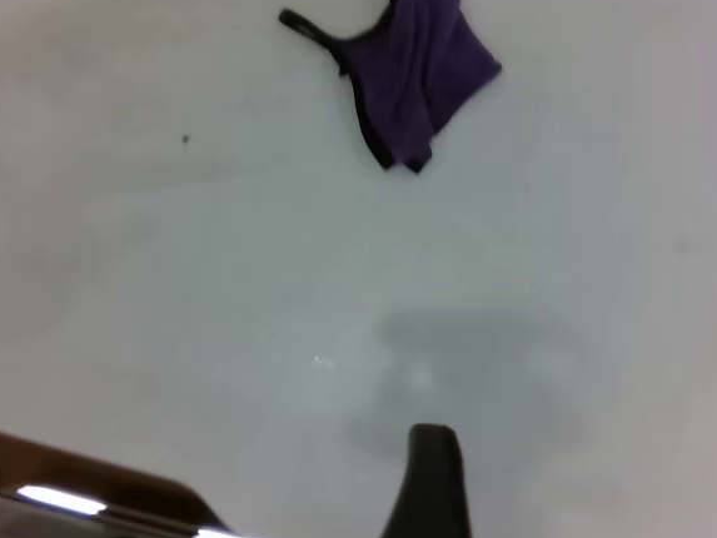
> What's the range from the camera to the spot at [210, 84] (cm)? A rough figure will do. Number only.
58
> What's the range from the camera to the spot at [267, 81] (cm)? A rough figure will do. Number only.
58
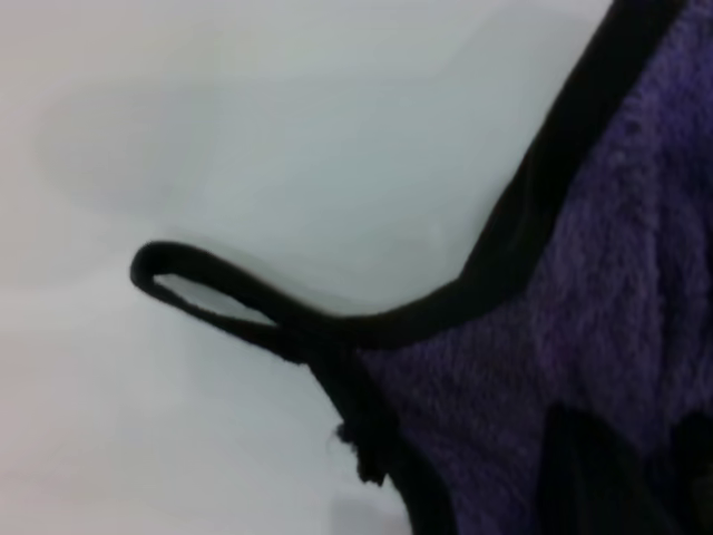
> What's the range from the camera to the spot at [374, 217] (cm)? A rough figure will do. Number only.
14
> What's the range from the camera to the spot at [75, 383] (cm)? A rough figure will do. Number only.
16
